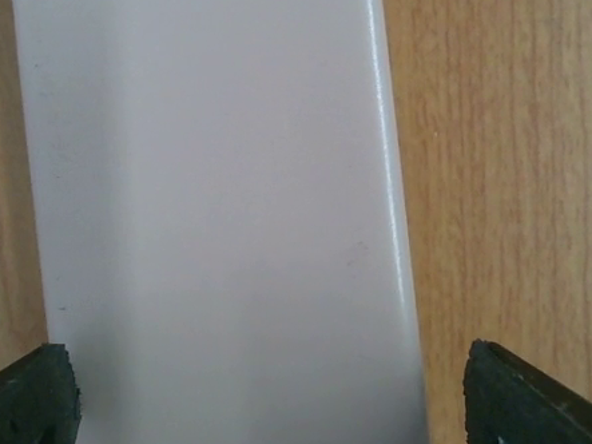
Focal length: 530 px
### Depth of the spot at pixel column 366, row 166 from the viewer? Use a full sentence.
In this image, the depth of the spot at pixel column 366, row 166 is roughly 88 mm.

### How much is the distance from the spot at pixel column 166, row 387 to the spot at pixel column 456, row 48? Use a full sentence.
Measured in 3D, the distance from the spot at pixel column 166, row 387 to the spot at pixel column 456, row 48 is 91 mm.

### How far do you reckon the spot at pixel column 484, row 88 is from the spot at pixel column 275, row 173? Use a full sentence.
The vector from the spot at pixel column 484, row 88 to the spot at pixel column 275, row 173 has a length of 55 mm.

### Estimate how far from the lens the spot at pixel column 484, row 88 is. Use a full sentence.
In this image, the depth of the spot at pixel column 484, row 88 is roughly 114 mm.

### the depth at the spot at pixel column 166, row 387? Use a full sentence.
The camera sees the spot at pixel column 166, row 387 at a depth of 93 mm.

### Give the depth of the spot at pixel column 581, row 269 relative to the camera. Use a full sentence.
The camera sees the spot at pixel column 581, row 269 at a depth of 115 mm.

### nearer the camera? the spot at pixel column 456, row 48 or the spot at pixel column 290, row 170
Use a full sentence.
In the depth comparison of the spot at pixel column 456, row 48 and the spot at pixel column 290, row 170, the closer one is the spot at pixel column 290, row 170.

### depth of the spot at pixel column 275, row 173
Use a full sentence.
Measured from the camera, the spot at pixel column 275, row 173 is 88 mm away.

